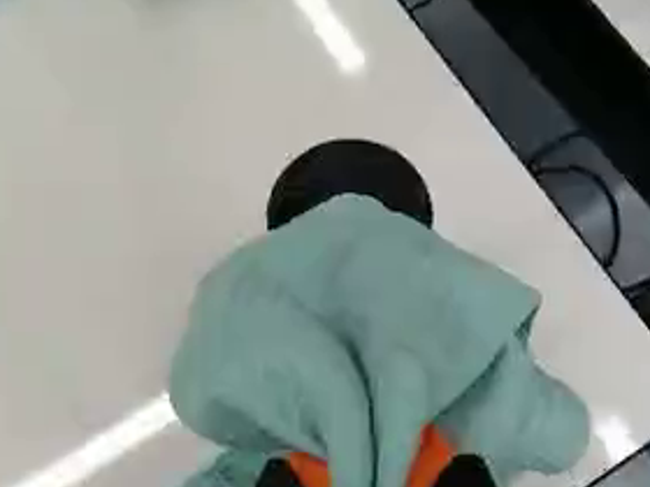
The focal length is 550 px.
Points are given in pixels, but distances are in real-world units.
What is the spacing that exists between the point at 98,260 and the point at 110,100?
0.095 meters

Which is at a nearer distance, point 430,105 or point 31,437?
point 31,437

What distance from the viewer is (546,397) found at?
0.526ft

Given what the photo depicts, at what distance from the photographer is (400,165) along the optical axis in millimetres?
318

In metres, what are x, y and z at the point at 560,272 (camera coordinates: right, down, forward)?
(0.127, 0.016, 0.292)

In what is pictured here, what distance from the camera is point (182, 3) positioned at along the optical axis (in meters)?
0.365

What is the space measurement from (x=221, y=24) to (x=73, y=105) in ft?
0.321

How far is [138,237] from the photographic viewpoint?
31.9 cm

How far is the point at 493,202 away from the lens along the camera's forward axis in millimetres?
308

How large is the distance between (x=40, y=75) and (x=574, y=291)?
0.327 metres

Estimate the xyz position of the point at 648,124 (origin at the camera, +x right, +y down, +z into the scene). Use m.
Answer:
(0.193, -0.070, 0.333)

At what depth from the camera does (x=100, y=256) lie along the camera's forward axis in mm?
317

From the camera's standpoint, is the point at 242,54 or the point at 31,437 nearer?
the point at 31,437

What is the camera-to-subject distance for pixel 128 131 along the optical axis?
0.340 metres

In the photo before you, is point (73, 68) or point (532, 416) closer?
point (532, 416)

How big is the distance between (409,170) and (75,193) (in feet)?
0.612

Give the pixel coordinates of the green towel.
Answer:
(300, 332)

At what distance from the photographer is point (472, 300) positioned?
156 mm
